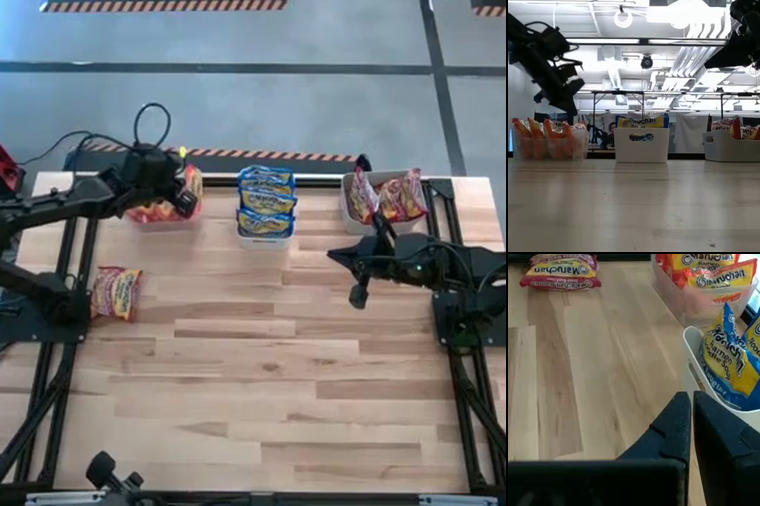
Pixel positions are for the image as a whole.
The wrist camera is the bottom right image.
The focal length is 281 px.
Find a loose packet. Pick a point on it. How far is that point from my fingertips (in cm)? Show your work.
Where the fingertips would meet: pixel (694, 402), depth ≈ 10.9 cm
Loose packet: pixel (558, 269), depth ≈ 50.1 cm
Ahead = object depth − fingertip depth = 50.1 − 10.9 = 39.2 cm
Right of the fingertips ≈ -20.6 cm
Down from the fingertips ≈ -17.0 cm
Straight-line distance = √(ahead² + right² + down²) = √(39.2² + (-20.6)² + (-17.0)²) = 47.4 cm
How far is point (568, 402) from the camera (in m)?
0.341
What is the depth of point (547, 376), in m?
0.365
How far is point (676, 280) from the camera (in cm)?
47.3
